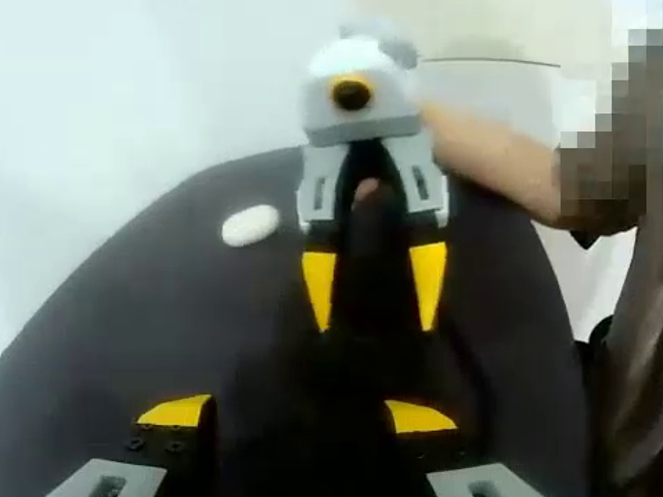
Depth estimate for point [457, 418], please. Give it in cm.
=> 11.3
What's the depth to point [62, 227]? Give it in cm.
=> 38.5
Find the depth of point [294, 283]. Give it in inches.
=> 8.9
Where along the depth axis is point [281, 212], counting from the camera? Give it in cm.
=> 34.3
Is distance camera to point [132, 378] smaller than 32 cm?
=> Yes.
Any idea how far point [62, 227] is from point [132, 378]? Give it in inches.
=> 17.7
